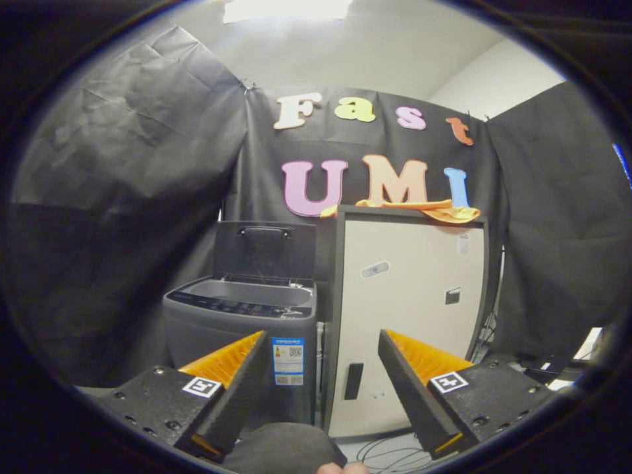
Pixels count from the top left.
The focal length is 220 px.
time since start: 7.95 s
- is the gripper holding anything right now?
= no, the jaws are open with nothing between them.
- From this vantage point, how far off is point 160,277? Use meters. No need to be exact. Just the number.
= 0.54
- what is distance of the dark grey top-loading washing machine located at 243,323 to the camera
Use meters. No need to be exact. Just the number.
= 0.35
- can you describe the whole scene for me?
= a dark top-loading washing machine with its lid up stands next to a pale cabinet with a dark frame and an orange cloth on top. behind them, black sheeting covers the walls and colourful letters spell out "fast umi". two gripper jaws with orange parts and square markers reach in from the bottom.
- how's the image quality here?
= it's a wide fisheye view with dark, curved edges, but the main objects are reasonably clear.
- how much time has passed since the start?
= 7.95 seconds
